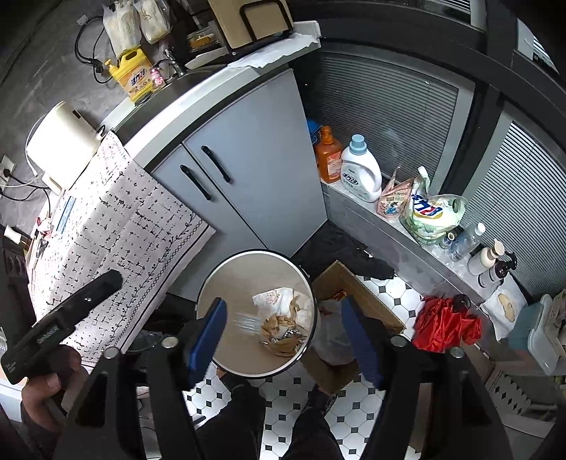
- Taking the round metal bin at (248,280) as the closer one, how much farther is the white bag at (274,301), in cm? Use a full sentence.
- The depth of the white bag at (274,301) minus the depth of the round metal bin at (248,280) comes out to 7.5 centimeters.
- From the camera, how far is the red crumpled bag at (446,322), in cm? Use a full sentence.
- The red crumpled bag at (446,322) has a depth from the camera of 63.0 centimeters.
- What is the depth value of the patterned cloth at (124,219), in cm? Use a full sentence.
- Along the camera's viewing axis, the patterned cloth at (124,219) is 35.3 centimeters out.
- the depth at the grey cabinet at (255,159), in cm? Use a full sentence.
- The distance between the lens and the grey cabinet at (255,159) is 53.8 centimeters.
- Need the closer of the surface at (244,310) and the cardboard box at (357,287) to the camera. Use a full sentence.
- Comparing how far the surface at (244,310) and the cardboard box at (357,287) are from the camera, the nearer is the surface at (244,310).
- Depth-wise, the surface at (385,184) or the surface at (282,302): which comes first? Use a full sentence.
- Of the surface at (385,184) and the surface at (282,302), the lower depth value goes to the surface at (282,302).
- At what distance from the camera does the surface at (330,258) appear, in cm? Use a full sentence.
- The distance from the camera to the surface at (330,258) comes out to 103.1 centimeters.
- Which object has the greater depth, the surface at (124,278) or the surface at (302,174)? Use a full sentence.
- When the surface at (124,278) and the surface at (302,174) are compared by camera distance, the farther is the surface at (302,174).
